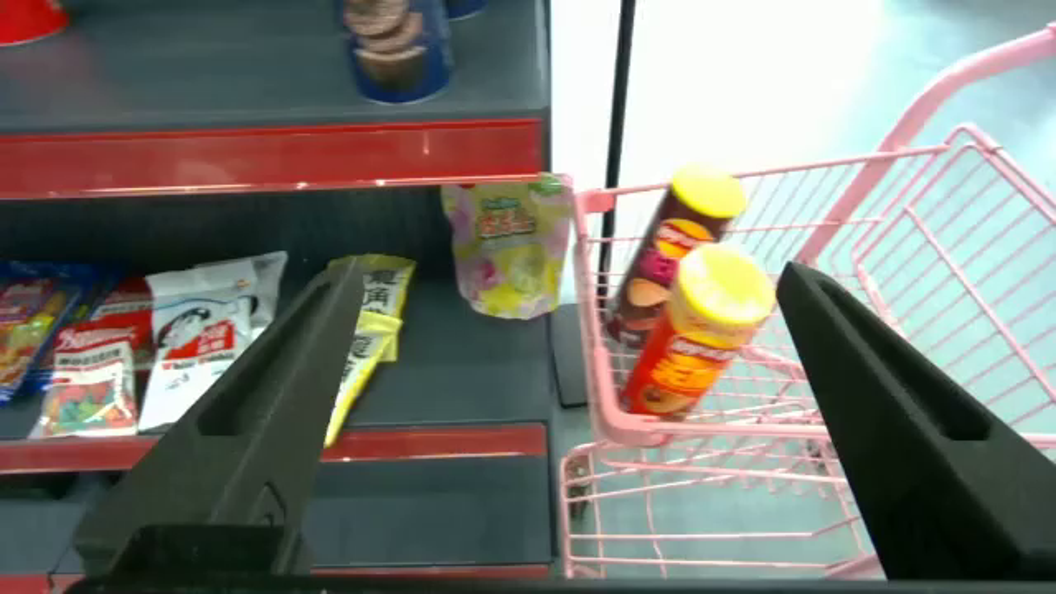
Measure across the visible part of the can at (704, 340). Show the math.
True size ≈ 6.2 cm
Edges: (659, 320), (736, 354)
Size in the image = sqrt((736 - 659)^2 + (354 - 320)^2) = 84 px
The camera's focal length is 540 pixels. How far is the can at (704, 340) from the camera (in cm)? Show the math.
Depth = focal length * true size / size in the image = 540 * 6.2 / 84 = 39.9 cm
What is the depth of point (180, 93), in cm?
36.9
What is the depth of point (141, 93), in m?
0.37
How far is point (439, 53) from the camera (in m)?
0.33
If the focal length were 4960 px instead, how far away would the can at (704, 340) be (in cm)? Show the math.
Depth = focal length * true size / size in the image = 4960 * 6.2 / 84 = 366.1 cm
